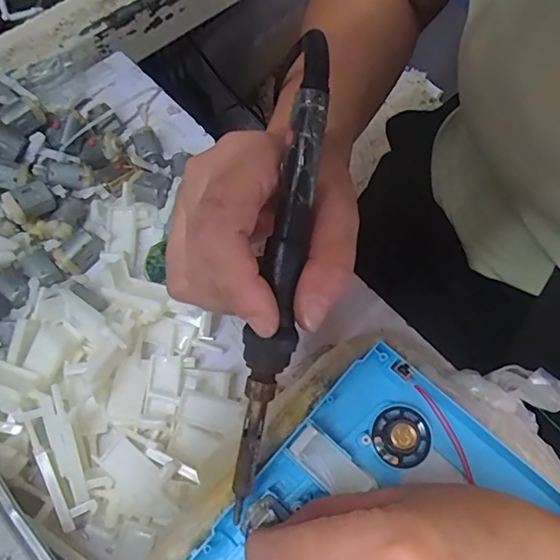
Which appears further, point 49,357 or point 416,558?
point 49,357

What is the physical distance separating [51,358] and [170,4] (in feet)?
0.998

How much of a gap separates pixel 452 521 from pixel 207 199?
13.7 cm

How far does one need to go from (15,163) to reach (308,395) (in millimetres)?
230

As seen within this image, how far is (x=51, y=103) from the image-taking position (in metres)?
0.351

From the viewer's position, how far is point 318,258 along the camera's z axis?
196 millimetres

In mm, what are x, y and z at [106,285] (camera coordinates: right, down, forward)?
(-102, 3, 286)

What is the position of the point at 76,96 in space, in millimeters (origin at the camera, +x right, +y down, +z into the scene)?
(-148, -134, 354)

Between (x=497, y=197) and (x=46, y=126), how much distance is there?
1.068ft

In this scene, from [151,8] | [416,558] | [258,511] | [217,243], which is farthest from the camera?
[151,8]

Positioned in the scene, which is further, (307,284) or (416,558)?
(307,284)

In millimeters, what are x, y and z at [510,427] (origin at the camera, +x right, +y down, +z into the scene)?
(116, 75, 244)

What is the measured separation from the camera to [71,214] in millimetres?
306

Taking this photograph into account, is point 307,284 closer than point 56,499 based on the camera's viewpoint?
Yes

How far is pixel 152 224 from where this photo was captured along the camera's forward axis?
316 millimetres

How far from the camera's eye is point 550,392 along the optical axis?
0.242 meters

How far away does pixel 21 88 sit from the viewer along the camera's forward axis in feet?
1.118

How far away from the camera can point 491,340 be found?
0.354 m

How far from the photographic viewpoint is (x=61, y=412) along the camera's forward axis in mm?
246

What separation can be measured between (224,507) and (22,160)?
0.243 m

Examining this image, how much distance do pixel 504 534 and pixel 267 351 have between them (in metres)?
0.103

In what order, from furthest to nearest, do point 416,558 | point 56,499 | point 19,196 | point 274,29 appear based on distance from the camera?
point 274,29 → point 19,196 → point 56,499 → point 416,558

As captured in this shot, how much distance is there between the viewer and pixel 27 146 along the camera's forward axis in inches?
12.17
